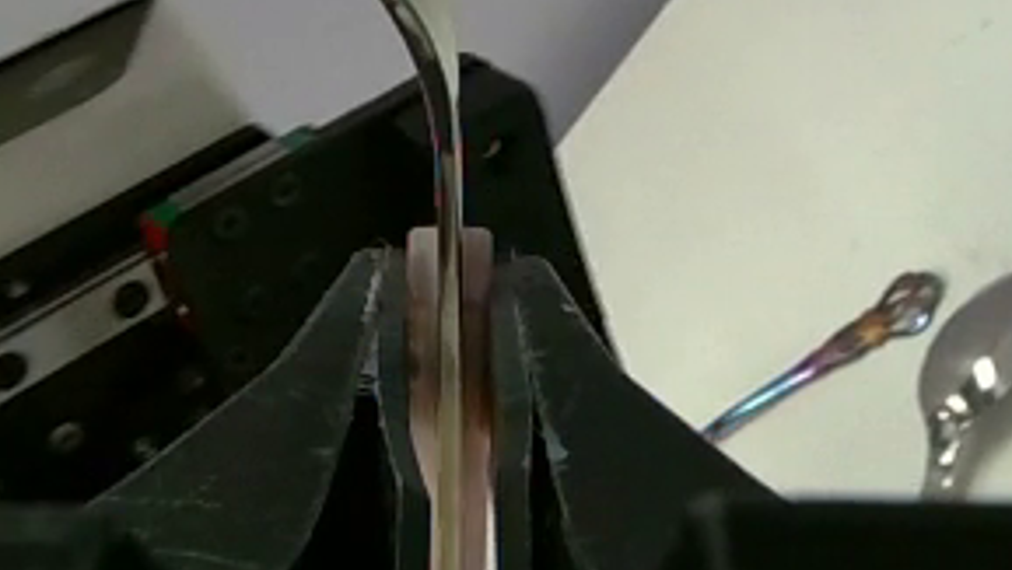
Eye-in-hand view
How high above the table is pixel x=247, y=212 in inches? 13.7 inches
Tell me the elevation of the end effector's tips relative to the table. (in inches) 13.6 inches
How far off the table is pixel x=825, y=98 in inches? 0.0 inches
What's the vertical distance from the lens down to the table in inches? 16.6 inches
